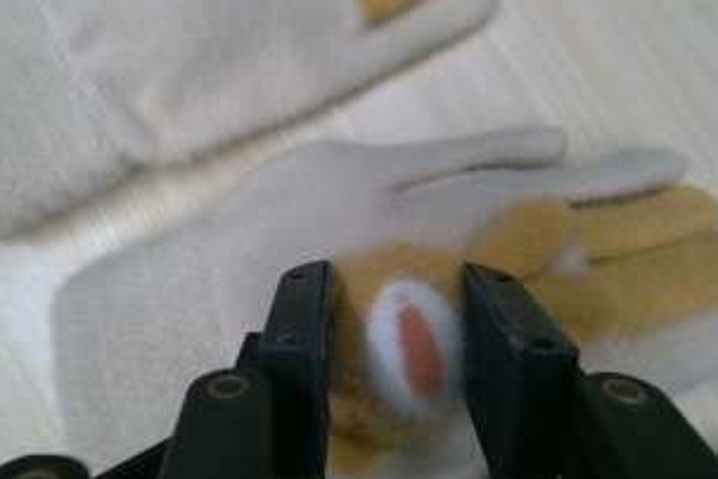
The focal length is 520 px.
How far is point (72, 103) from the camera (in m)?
0.15
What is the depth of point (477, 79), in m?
0.18
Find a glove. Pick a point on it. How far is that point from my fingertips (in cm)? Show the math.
Where the fingertips would meet: at (383, 295), depth ≈ 11.2 cm
Glove: at (157, 311), depth ≈ 12.9 cm
Forward = object depth − fingertip depth = 12.9 − 11.2 = 1.7 cm
Right of the fingertips ≈ -5.5 cm
Down from the fingertips ≈ 0.5 cm
Distance = √(forward² + right² + down²) = √(1.7² + (-5.5)² + 0.5²) = 5.8 cm
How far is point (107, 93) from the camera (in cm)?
14.8
